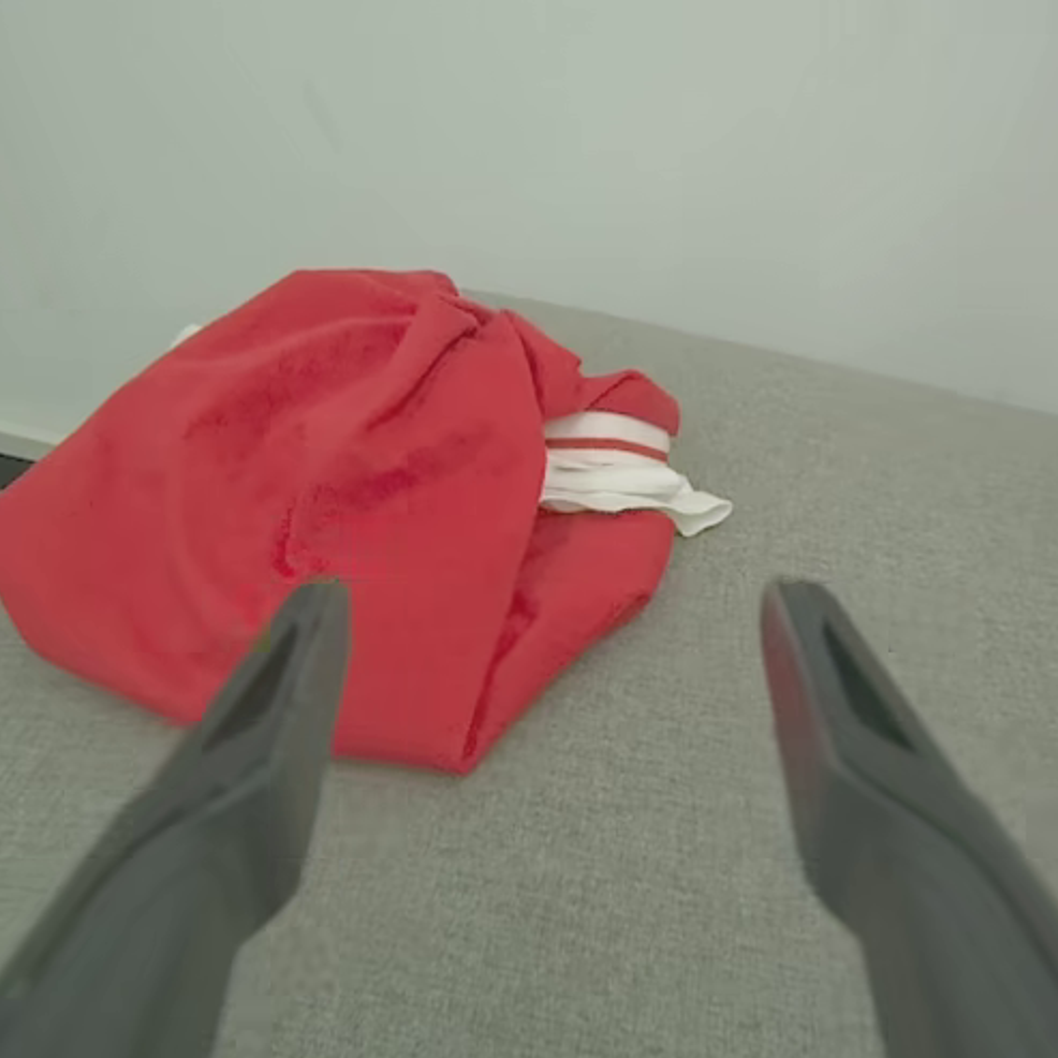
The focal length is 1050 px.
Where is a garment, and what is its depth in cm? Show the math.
Pixel: (340, 488)
Edges: (149, 710), (545, 335)
Apparent size = √((545 − 149)² + (710 − 335)²) = 545 px
Physical size ≈ 15.1 cm
Depth = focal length × physical size / apparent size = 1050 × 15.1 / 545 = 29.1 cm
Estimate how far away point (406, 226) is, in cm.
65.6
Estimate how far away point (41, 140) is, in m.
0.670
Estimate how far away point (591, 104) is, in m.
0.599
